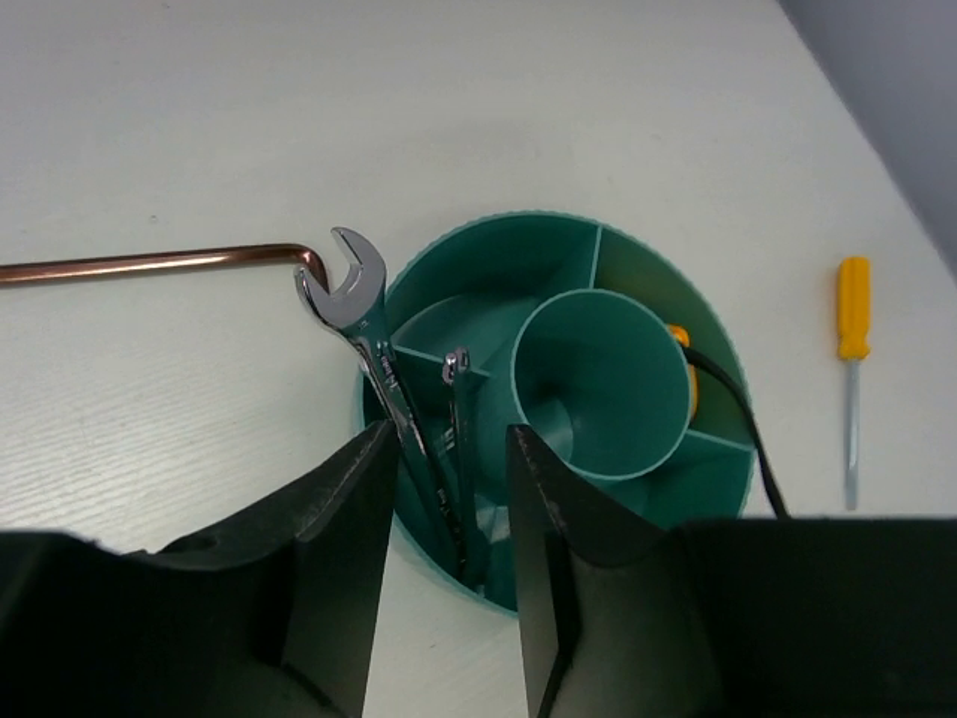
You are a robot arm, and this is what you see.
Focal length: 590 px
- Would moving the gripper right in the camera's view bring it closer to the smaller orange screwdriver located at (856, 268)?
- Yes
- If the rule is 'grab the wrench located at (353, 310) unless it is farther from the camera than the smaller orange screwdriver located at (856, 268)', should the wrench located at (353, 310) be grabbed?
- Yes
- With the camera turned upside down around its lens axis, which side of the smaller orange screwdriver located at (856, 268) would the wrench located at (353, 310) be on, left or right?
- Right
